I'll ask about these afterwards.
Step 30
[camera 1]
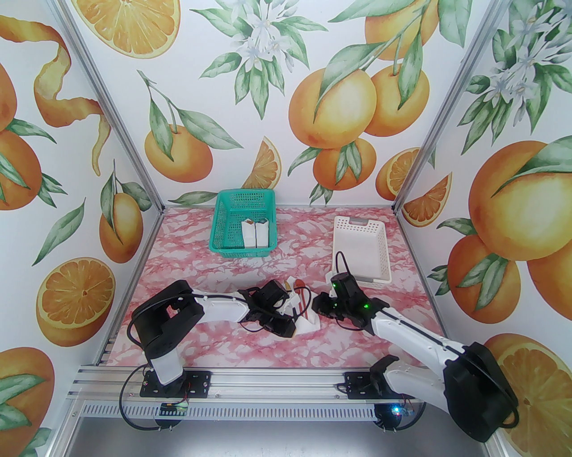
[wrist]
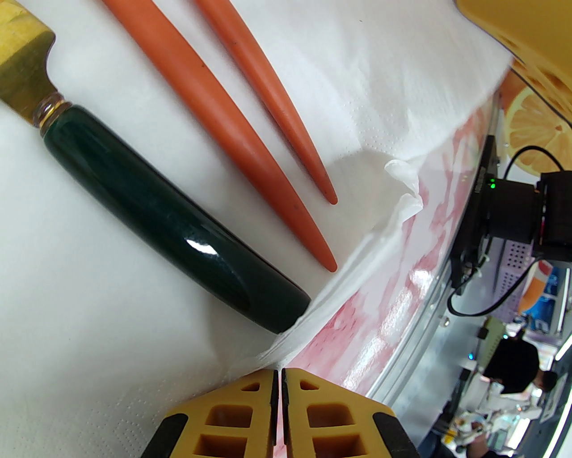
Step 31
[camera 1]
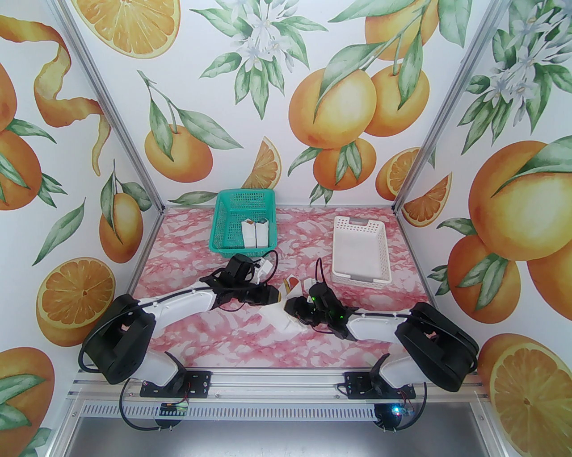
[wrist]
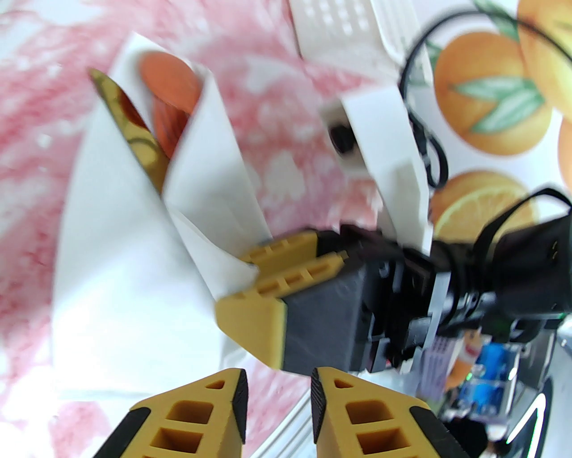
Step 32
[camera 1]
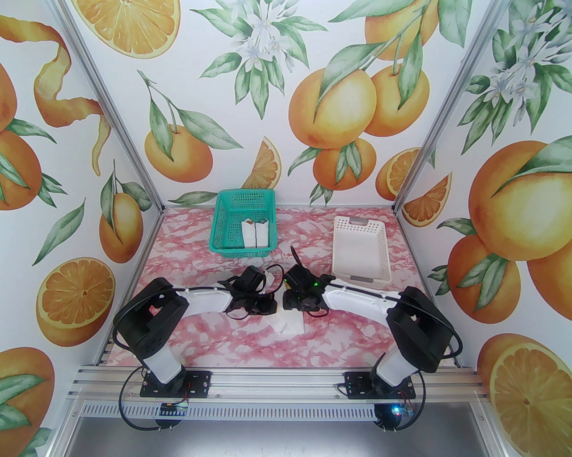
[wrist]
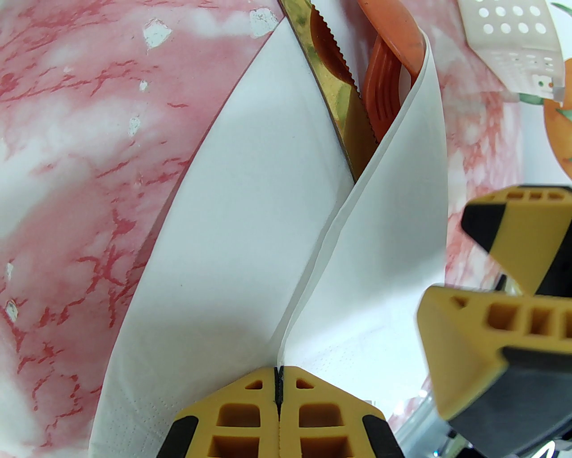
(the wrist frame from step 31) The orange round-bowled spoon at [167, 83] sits 13.3 cm from the camera.
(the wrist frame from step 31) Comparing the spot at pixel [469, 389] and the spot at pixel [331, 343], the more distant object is the spot at pixel [469, 389].
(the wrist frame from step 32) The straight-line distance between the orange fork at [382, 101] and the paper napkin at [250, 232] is 6.1 cm.
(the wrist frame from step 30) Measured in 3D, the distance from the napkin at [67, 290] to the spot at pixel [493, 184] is 32.7 cm.
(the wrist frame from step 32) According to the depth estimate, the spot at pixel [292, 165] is 8.0 cm from the camera.
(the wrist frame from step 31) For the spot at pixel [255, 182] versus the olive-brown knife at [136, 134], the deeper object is the spot at pixel [255, 182].
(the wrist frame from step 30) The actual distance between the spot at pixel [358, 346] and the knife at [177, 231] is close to 11.0 cm.
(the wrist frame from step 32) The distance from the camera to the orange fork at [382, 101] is 8.9 cm.
